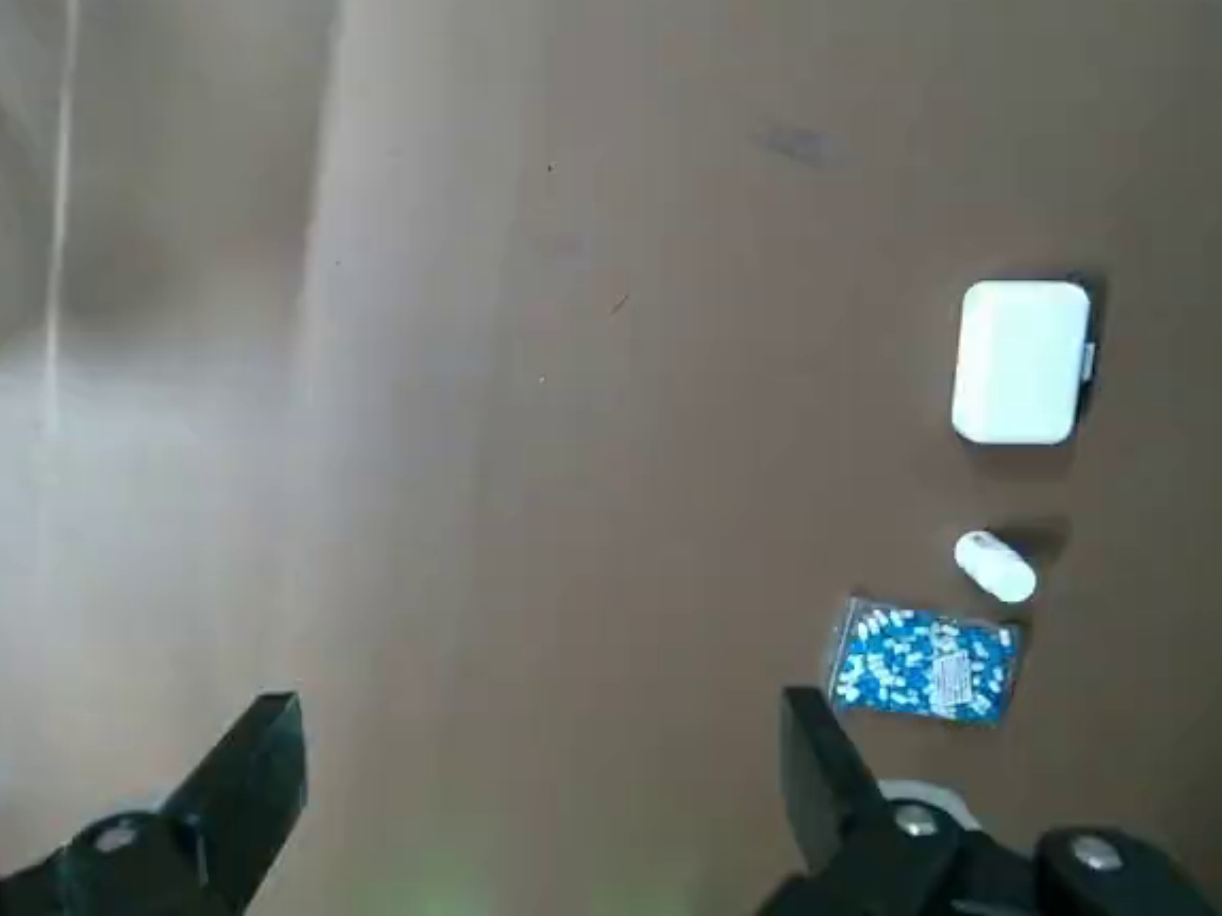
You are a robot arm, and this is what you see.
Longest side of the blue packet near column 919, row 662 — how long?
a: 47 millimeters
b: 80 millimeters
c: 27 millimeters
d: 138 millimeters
d
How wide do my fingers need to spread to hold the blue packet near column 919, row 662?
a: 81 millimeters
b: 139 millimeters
a
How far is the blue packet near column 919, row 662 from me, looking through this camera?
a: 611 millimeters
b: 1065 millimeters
a
